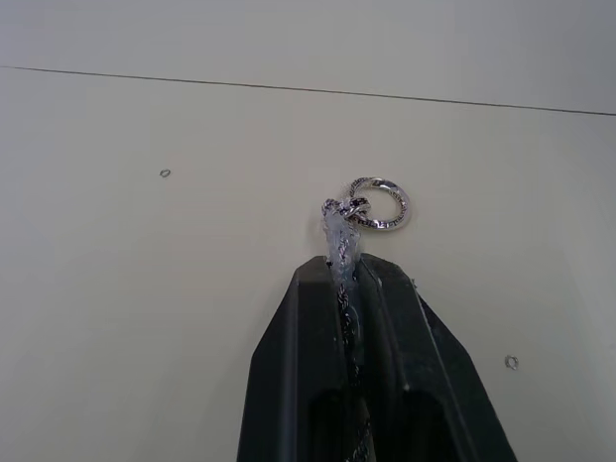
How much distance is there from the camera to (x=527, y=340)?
0.294 ft

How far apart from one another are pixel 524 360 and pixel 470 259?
2.7 cm

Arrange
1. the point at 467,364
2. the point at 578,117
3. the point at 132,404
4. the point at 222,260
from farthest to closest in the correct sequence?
1. the point at 578,117
2. the point at 222,260
3. the point at 132,404
4. the point at 467,364

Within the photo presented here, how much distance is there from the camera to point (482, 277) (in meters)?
0.099

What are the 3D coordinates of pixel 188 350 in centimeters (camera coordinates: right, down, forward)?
(-2.7, 2.7, 8.9)

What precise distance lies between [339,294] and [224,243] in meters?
0.036

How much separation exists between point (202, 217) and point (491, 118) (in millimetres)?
101

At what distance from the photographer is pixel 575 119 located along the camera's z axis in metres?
0.132

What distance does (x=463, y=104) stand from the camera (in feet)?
0.450

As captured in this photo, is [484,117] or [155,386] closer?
[155,386]

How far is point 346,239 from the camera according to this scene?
0.097 meters

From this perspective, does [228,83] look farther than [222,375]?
Yes

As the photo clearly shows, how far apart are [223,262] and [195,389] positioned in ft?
0.105

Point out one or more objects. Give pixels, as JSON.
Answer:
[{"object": "short silver chain", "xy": [366, 212]}]

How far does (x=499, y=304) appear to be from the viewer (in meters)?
0.095

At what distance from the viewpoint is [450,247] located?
104 mm

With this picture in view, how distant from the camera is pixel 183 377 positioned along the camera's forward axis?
8.6 centimetres

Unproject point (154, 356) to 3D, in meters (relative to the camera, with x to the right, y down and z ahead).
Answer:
(-0.035, 0.029, 0.089)
